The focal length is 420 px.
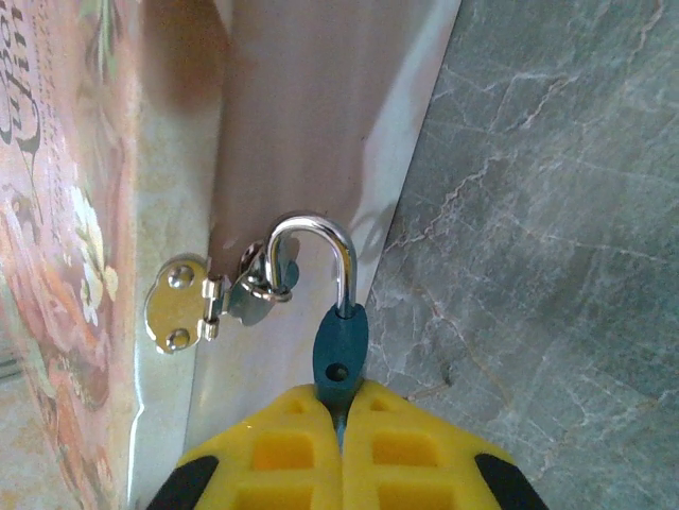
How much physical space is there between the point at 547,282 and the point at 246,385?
3.42 inches

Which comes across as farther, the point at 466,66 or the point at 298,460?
the point at 466,66

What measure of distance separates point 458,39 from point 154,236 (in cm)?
9.5

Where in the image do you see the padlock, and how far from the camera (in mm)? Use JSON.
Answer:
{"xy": [340, 351], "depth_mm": 88}

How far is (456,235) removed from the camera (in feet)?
0.407

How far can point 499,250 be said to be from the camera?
11.6cm

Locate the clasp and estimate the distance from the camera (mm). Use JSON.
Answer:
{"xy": [186, 309], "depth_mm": 82}

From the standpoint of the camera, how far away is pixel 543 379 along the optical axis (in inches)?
4.46

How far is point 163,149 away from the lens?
0.067 meters

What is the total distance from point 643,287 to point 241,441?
0.092 meters

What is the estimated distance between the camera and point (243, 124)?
7.6cm

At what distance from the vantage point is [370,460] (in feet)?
0.204

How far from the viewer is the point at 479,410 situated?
12.9 cm

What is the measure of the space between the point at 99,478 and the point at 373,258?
107 mm

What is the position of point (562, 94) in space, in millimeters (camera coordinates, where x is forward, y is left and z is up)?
(99, -53, 38)

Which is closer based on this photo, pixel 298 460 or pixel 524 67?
pixel 298 460

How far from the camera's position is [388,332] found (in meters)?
0.149

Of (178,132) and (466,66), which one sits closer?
(178,132)

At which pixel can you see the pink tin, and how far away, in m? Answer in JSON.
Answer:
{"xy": [318, 128], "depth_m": 0.091}

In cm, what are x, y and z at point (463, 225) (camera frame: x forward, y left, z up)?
(12.2, -3.5, 0.8)
